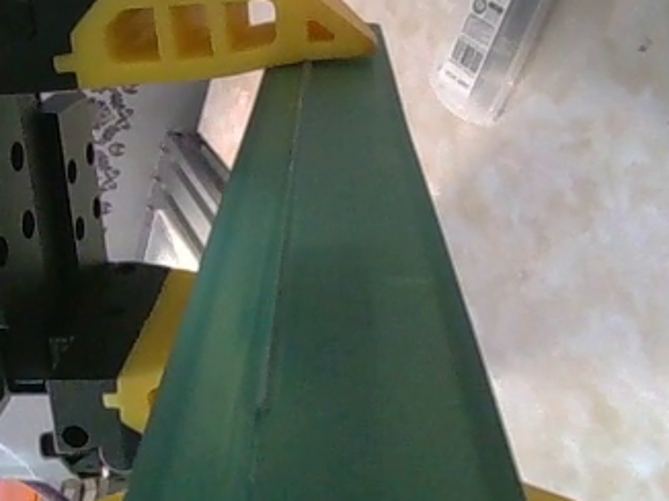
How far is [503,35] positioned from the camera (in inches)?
13.58

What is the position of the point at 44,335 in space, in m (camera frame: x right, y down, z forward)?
(-0.068, 0.020, 0.188)

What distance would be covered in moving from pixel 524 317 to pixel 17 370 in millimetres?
228

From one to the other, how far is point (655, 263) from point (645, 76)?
0.070 metres

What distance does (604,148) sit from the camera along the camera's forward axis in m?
0.318

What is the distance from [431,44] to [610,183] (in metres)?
0.137

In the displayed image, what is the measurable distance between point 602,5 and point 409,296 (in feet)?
0.927

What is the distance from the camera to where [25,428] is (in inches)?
15.22

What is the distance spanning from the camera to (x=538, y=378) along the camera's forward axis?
13.47 inches

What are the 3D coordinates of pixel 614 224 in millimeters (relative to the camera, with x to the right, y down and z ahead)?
(107, -10, 313)

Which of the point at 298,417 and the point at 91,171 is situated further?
the point at 91,171

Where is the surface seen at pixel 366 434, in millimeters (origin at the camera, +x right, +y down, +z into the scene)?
(2, 14, 62)

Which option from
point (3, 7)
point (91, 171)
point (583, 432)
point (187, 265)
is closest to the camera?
point (3, 7)

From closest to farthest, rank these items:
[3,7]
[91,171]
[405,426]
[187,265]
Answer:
[405,426]
[3,7]
[91,171]
[187,265]

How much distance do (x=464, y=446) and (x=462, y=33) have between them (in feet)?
1.067

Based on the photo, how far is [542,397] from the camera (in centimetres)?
34.1

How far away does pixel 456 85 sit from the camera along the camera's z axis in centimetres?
36.4

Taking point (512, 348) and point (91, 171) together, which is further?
point (512, 348)

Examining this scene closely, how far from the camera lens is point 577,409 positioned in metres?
0.325

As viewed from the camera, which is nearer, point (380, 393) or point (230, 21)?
point (380, 393)

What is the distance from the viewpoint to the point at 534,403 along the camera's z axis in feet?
1.128

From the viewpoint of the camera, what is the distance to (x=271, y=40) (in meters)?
0.155

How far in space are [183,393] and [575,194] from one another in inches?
11.26
